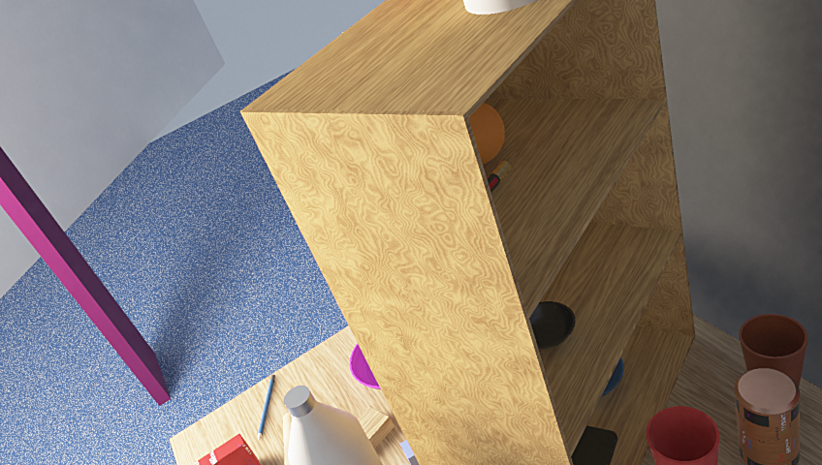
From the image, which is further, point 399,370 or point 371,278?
point 399,370

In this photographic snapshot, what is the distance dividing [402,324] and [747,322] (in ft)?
1.54

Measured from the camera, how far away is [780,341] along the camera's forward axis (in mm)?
892

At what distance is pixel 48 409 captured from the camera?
2934 mm

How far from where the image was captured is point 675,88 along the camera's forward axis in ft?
3.88

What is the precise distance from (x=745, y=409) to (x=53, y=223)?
244.6cm

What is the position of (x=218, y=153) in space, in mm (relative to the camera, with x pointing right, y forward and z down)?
(-1274, 4594, -523)

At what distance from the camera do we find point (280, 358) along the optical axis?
2720mm

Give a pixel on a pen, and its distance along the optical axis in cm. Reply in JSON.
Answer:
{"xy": [266, 406], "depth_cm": 118.3}

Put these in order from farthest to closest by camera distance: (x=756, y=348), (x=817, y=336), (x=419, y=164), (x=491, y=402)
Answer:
(x=817, y=336) → (x=756, y=348) → (x=491, y=402) → (x=419, y=164)

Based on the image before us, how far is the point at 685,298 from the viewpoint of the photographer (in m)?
0.98

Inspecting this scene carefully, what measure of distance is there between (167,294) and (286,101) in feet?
9.83

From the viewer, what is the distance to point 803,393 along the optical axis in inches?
35.37

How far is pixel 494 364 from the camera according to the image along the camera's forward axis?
2.169ft

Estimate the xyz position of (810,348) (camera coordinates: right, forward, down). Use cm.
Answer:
(71.0, 123.2, 20.6)

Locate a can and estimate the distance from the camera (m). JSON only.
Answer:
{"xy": [768, 418], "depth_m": 0.765}

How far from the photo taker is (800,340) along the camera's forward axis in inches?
33.83

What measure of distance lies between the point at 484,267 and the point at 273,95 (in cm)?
24.9

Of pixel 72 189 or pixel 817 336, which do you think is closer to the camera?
pixel 817 336
